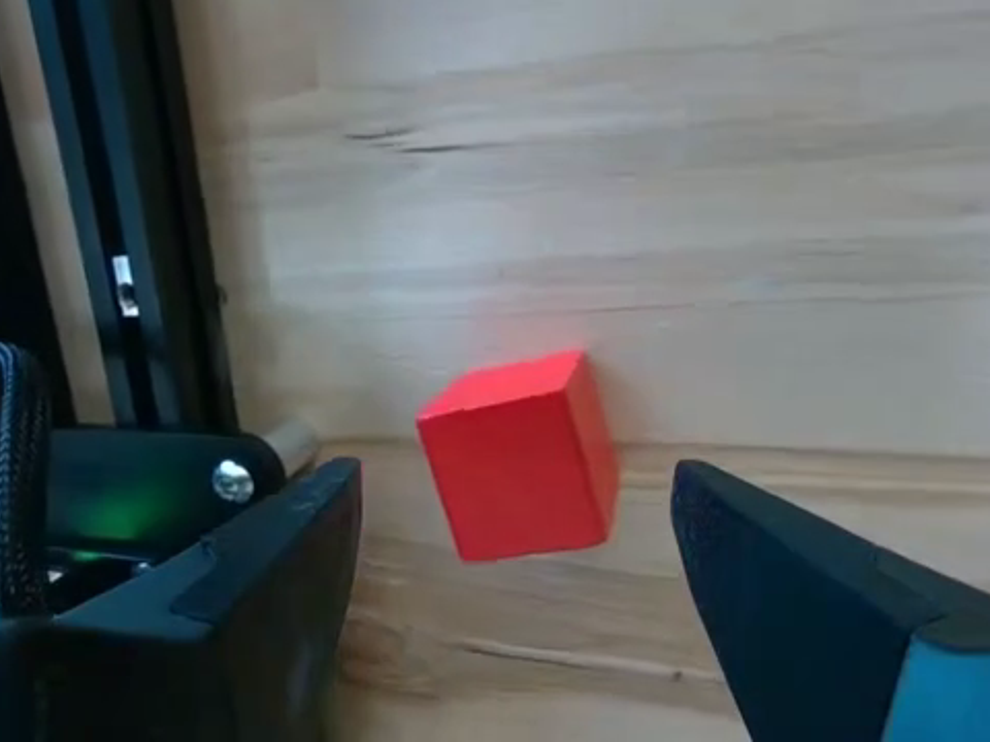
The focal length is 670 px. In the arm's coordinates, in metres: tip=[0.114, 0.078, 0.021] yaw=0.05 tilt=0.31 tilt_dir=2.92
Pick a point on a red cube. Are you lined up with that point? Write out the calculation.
Red cube: pixel (520, 458)
Where the gripper would land: (544, 467)
Offset right in the image ≈ -0.004 m
Offset up in the image ≈ 0.001 m
Image right, in the arm's axes = (cos(yaw), sin(yaw)) = (cos(0.05), sin(0.05)) = (0.999, 0.050)
Image up, in the arm's axes = (-sin(yaw), cos(yaw)) = (-0.050, 0.999)
Move = offset right × image right + offset up × image up = -0.004 × (0.999, 0.050) + 0.001 × (-0.050, 0.999) = (-0.004, 0.001) m
New position = tip + move = (0.114, 0.078) + (-0.004, 0.001) = (0.110, 0.079) m
Distance to move = √((-0.004)² + 0.001²) = 0.004 m
Lined up (within 0.02 m)? 0.004 < 0.02, so yes
